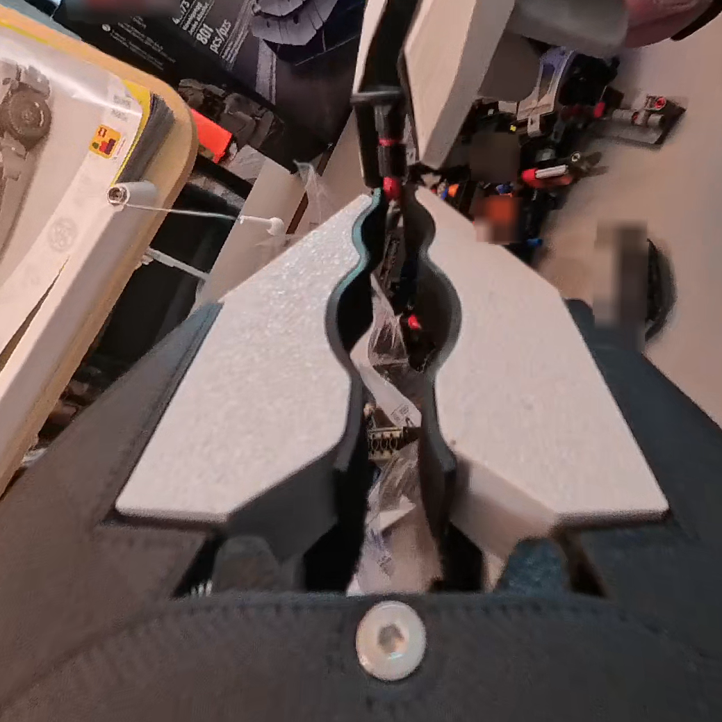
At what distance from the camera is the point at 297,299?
0.315 ft

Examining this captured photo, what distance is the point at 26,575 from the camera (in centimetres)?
6.5

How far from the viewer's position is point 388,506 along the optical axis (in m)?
0.30

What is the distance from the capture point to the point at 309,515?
0.248ft

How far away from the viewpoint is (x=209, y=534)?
0.07 metres

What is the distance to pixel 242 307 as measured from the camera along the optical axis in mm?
95

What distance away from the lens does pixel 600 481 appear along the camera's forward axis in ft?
0.23

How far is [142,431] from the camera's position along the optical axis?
0.255ft

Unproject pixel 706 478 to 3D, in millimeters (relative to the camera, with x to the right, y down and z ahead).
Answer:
(42, 13, 68)

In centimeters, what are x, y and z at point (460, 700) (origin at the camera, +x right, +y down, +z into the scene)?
(0.8, 2.7, 5.2)

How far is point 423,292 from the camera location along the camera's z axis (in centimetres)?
10.6
